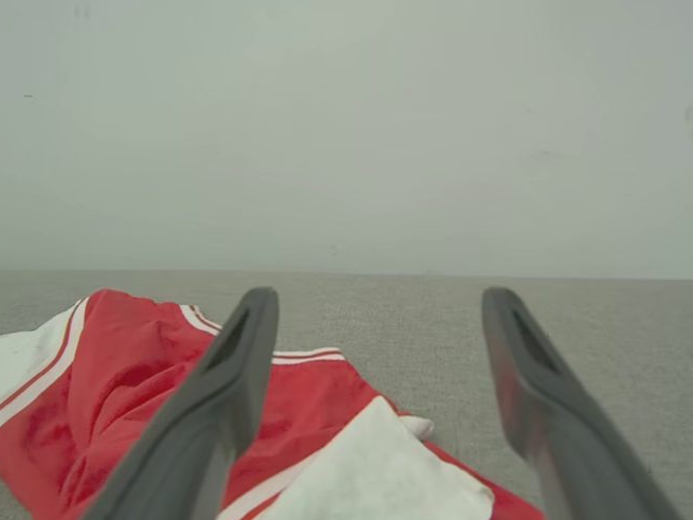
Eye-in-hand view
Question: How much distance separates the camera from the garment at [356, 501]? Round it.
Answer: The garment at [356, 501] sits 20 cm from the camera.

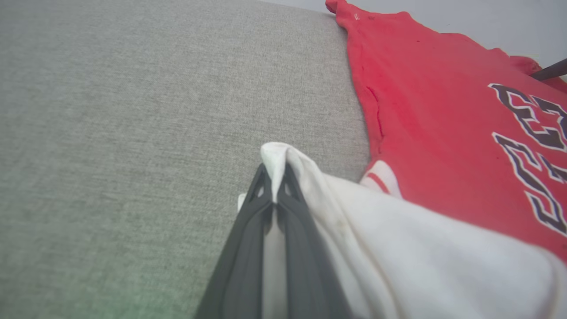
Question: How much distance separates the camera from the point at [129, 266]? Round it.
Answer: The point at [129, 266] sits 8 cm from the camera.

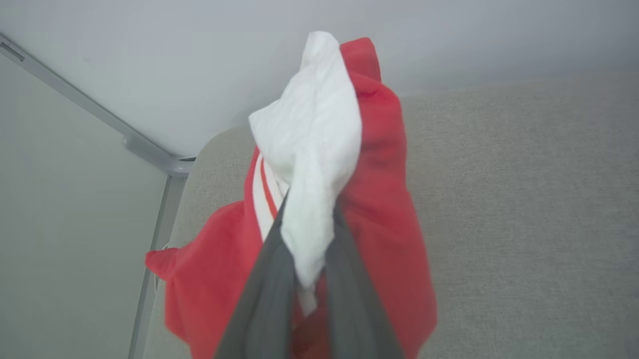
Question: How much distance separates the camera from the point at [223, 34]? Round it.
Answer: The point at [223, 34] sits 42 cm from the camera.

